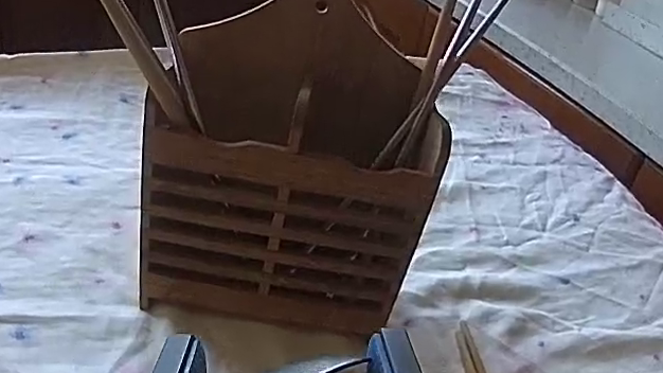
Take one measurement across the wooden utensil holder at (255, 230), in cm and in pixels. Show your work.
Real span ≈ 14.4 cm
Opposite edges: (141, 208), (424, 225)
Span in pixels = √((424 − 141)² + (225 − 208)²) = 284 px
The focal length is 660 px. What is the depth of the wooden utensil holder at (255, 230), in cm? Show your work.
Distance = focal length × real span ÷ span in pixels = 660 × 14.4 ÷ 284 = 33.5 cm
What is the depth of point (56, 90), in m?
0.547
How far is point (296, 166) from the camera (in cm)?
31.0
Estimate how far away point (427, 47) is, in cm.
100.9
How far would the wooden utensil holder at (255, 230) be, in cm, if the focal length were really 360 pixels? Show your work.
Distance = focal length × real span ÷ span in pixels = 360 × 14.4 ÷ 284 = 18.3 cm
